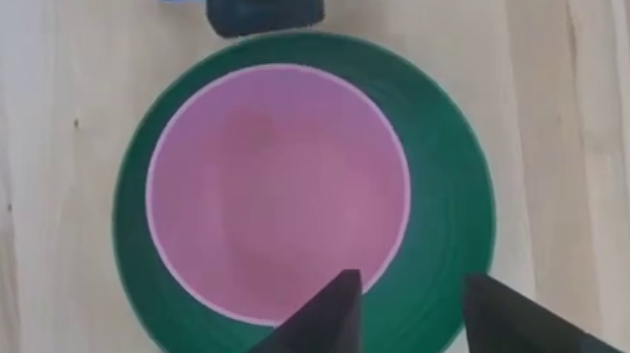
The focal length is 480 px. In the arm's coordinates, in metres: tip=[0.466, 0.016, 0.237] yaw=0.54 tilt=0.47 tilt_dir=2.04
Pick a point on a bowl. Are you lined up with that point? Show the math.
Bowl: at (277, 191)
Going straight down, the gripper lands at: (372, 291)
Offset right in the picture ≈ -0.068 m
Offset up in the picture ≈ 0.070 m
Picture right, in the arm's axes = (cos(yaw), sin(yaw)) = (cos(0.54), sin(0.54)) = (0.858, 0.514)
Picture up, in the arm's axes = (-sin(yaw), cos(yaw)) = (-0.514, 0.858)
Move = offset right * picture right + offset up * picture up = -0.068 * (0.858, 0.514) + 0.070 * (-0.514, 0.858) = (-0.094, 0.025) m
Goal = tip + move = (0.466, 0.016) + (-0.094, 0.025) = (0.372, 0.041) m
Length of the move = sqrt((-0.094)^2 + 0.025^2) = 0.097 m
Lined up (within 0.02 m)? 0.097 >= 0.02, so no
